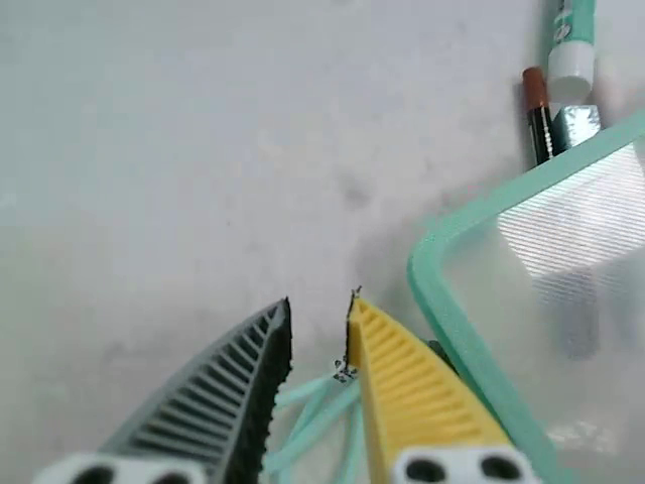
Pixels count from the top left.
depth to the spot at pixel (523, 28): 25.4 centimeters
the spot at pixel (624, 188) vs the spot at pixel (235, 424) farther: The spot at pixel (624, 188)
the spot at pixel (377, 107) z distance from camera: 24.5 centimeters
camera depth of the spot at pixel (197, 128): 25.3 centimeters
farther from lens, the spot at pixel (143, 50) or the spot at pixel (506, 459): The spot at pixel (143, 50)
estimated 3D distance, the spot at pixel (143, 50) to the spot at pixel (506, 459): 29.2 centimeters
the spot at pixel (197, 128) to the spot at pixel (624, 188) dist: 21.5 centimeters
